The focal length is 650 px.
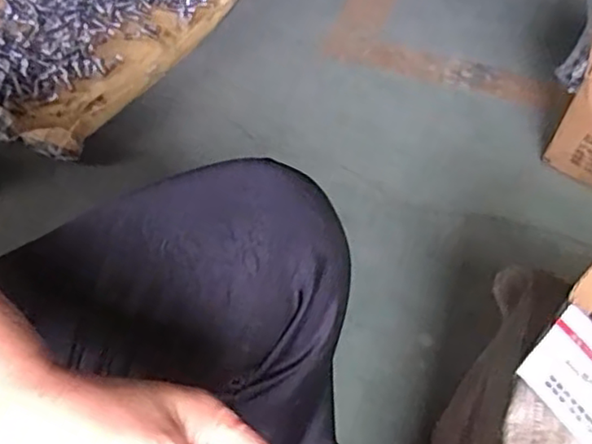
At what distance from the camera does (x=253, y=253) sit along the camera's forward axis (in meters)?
0.363

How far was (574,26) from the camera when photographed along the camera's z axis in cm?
139.3

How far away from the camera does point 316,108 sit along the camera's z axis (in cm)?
115.4

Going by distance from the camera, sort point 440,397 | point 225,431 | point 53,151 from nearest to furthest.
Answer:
point 225,431, point 440,397, point 53,151

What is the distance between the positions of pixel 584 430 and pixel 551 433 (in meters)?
0.020

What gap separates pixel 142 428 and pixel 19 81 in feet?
3.324

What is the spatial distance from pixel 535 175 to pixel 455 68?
302 mm

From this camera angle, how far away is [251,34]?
1.299 m

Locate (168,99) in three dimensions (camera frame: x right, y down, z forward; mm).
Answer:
(-224, -213, 1110)

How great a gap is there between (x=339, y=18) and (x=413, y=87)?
274 millimetres

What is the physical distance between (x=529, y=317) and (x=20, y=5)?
1.150 metres

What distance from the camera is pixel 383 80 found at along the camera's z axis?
1.246 meters

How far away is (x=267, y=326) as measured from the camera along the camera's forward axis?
375mm

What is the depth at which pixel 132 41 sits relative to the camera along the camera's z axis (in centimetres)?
122.3

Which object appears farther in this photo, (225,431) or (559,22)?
(559,22)

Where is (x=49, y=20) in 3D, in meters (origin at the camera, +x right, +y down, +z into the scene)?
(-0.489, -0.397, 1.227)

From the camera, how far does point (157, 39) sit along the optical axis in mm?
1237

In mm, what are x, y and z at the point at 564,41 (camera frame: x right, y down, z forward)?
(525, -358, 1350)

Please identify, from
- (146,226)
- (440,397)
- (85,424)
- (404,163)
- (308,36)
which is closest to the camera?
(85,424)

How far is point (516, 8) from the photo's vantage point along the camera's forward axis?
1483mm

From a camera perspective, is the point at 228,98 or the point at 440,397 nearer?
the point at 440,397

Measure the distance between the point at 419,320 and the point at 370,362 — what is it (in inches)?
4.13
